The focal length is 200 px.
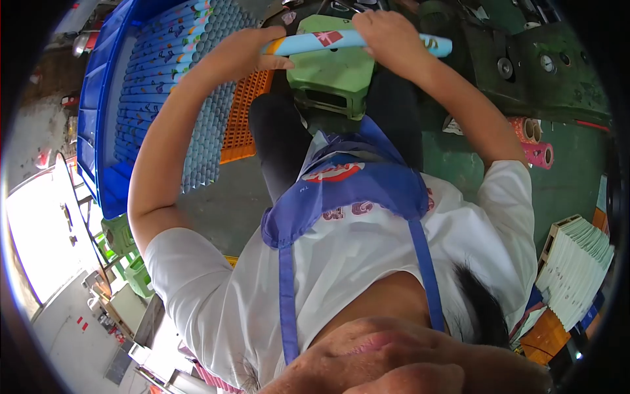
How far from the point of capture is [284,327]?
0.156 meters

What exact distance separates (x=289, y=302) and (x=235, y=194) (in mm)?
1206

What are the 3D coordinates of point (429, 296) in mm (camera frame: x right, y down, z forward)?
(105, 88, 147)

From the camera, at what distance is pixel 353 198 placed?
203mm

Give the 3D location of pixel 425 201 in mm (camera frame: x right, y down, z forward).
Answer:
(132, 2, 217)

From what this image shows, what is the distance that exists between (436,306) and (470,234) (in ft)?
0.269

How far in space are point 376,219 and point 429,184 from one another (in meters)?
0.096

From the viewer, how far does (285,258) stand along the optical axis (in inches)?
8.16

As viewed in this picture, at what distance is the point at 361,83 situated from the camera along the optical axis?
54.5 cm

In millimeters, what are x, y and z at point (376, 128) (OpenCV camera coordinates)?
(169, -197, 521)

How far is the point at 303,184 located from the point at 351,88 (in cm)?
45.0

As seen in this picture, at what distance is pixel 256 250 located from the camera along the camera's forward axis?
21.9cm

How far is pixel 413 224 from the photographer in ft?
0.659

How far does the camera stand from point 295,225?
230 millimetres

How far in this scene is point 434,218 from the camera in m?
0.189

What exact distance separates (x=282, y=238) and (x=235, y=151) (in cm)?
82.7

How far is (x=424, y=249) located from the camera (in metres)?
0.180
